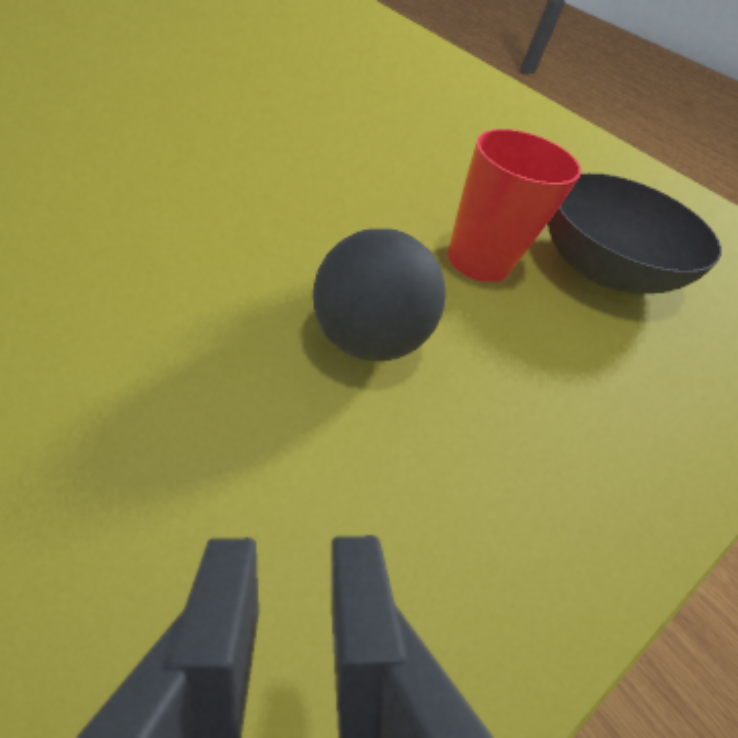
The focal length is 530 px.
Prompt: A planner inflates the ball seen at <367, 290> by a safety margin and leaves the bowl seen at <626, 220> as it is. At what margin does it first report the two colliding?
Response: 12 cm

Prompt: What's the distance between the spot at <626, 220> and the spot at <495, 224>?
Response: 15 cm

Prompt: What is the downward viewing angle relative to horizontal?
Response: 47°

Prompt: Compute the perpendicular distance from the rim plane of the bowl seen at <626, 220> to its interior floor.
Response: 4 cm

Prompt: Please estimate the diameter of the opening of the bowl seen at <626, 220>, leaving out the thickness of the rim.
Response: 11 cm

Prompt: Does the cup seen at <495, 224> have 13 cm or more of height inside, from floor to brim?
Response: no

